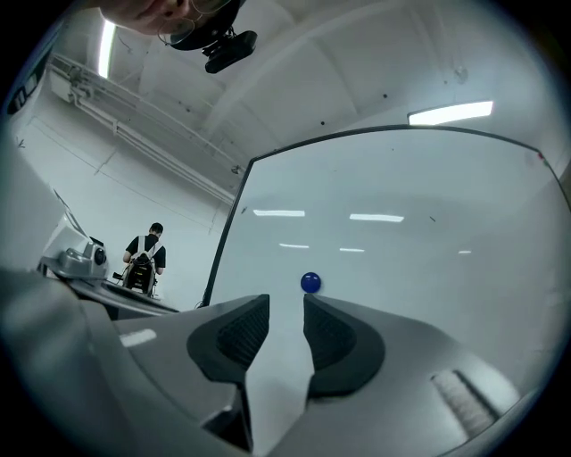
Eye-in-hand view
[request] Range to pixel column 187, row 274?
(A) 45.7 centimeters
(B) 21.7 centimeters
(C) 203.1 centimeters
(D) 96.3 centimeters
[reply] (C) 203.1 centimeters
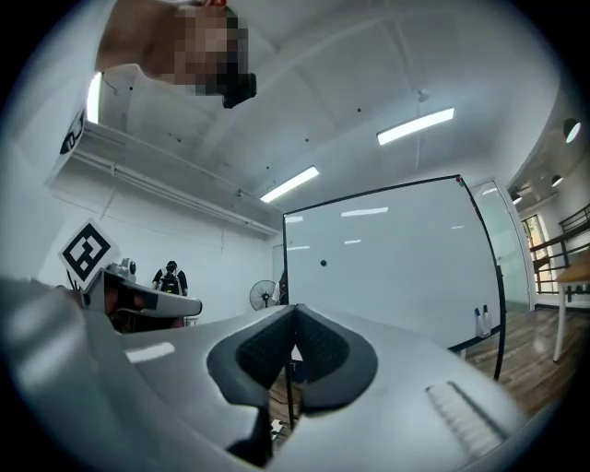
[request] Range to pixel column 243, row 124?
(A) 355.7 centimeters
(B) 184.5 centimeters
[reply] (B) 184.5 centimeters
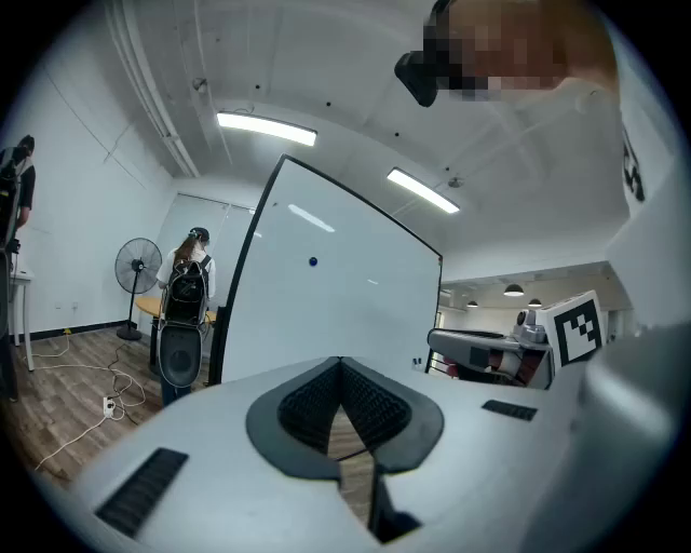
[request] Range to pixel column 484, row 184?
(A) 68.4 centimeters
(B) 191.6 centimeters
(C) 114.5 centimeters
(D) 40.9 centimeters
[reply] (B) 191.6 centimeters
